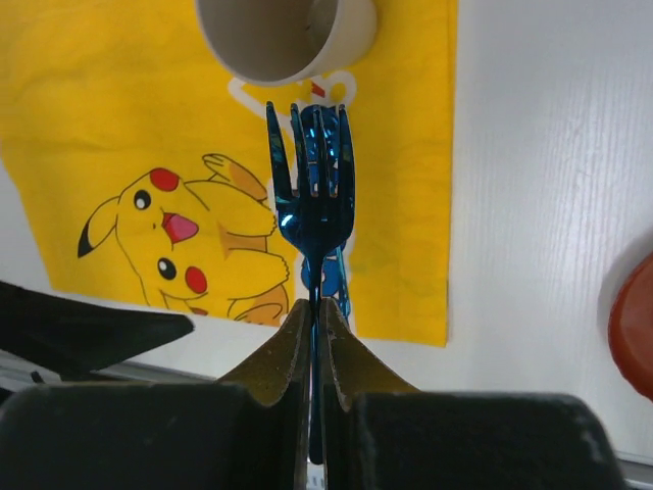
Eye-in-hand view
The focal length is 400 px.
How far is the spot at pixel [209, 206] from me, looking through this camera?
0.420 m
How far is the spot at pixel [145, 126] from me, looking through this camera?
0.412 m
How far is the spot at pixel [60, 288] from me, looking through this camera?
0.571 m
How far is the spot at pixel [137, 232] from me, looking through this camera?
0.474 m
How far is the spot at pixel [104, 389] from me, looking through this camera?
0.034 m
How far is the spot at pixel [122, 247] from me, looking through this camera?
0.493 m
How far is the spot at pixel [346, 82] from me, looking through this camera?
0.326 m
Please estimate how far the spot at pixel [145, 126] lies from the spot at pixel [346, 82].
0.222 m
